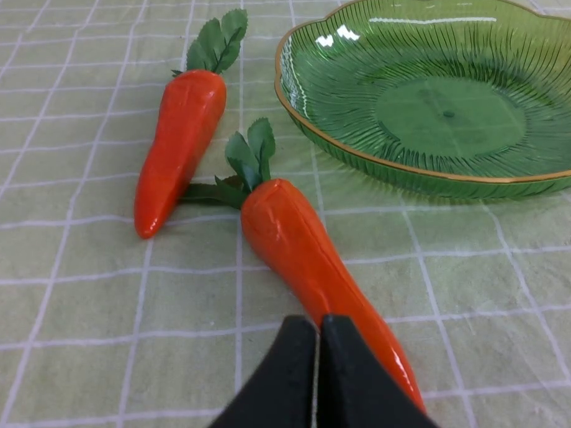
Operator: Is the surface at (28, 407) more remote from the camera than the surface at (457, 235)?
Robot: no
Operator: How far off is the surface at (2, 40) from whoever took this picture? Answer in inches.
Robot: 19.7 inches
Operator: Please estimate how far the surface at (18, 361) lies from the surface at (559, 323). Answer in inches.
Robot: 9.7 inches
